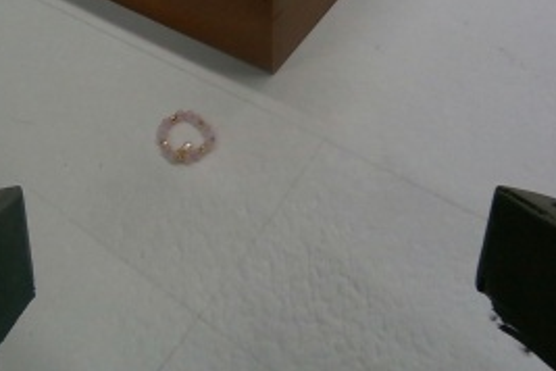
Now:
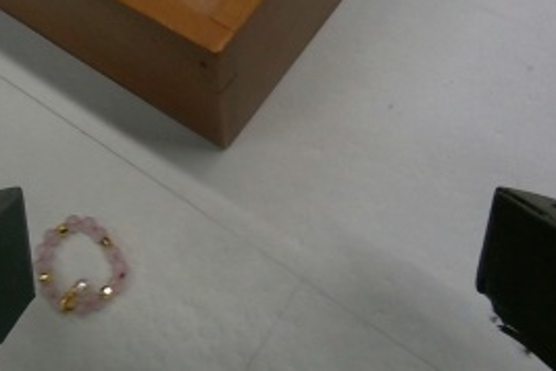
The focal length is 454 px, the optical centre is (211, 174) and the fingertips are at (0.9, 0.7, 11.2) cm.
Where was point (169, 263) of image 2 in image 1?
[241, 134]
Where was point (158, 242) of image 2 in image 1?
[233, 123]
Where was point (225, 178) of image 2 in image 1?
[274, 89]
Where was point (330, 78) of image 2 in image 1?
[338, 34]
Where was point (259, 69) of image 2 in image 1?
[293, 17]
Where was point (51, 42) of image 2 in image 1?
[157, 23]
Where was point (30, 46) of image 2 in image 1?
[144, 26]
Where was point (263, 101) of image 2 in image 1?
[296, 46]
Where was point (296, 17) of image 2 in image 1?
out of view
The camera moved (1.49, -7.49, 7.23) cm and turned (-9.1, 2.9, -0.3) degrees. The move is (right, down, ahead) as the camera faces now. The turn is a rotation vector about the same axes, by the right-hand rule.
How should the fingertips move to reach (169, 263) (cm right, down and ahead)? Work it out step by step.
In image 1: (241, 134)
Lens distortion: small
Corrected for the turn = (241, 134) rotated by (9.1, -2.9, 0.3) degrees = (219, 60)
Disparity in y = 60 - 263 = -203 px
Pixels from centre = 60 - 174 = -114 px
Depth = (focal length · move down - pixels from centre · move ahead) / disparity = (454 · (-7.49) - (-114) · 7.23) / (-203) = (-3400.46 - (-824.22)) / (-203) = -2576.24 / (-203) = 12.7 cm
Right of the camera = (x - centre x) · depth / focal length = (169 - 211) · 12.7 / 454 = -1.2 cm
Down from the camera = (y - centre y) · depth / focal length = (263 - 174) · 12.7 / 454 = 2.5 cm
Offset = (right, down, depth) - fingertips = (-1.2, 2.5, 12.7) - (0.9, 0.7, 11.2) = (-2.1, 1.8, 1.5) cm
Between the fingers? no
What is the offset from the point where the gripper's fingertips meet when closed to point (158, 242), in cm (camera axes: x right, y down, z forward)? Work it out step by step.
In image 1: (233, 123)
Lens distortion: small
Corrected for the turn = (233, 123) rotated by (9.1, -2.9, 0.3) degrees = (211, 48)
Disparity in y = 48 - 242 = -194 px
Pixels from centre = 48 - 174 = -126 px
Depth = (focal length · move down - pixels from centre · move ahead) / disparity = (454 · (-7.49) - (-126) · 7.23) / (-194) = (-3400.46 - (-910.98)) / (-194) = -2489.48 / (-194) = 12.8 cm
Right of the camera = (x - centre x) · depth / focal length = (158 - 211) · 12.8 / 454 = -1.5 cm
Down from the camera = (y - centre y) · depth / focal length = (242 - 174) · 12.8 / 454 = 1.9 cm
Offset = (right, down, depth) - fingertips = (-1.5, 1.9, 12.8) - (0.9, 0.7, 11.2) = (-2.4, 1.2, 1.6) cm
Between the fingers? maybe
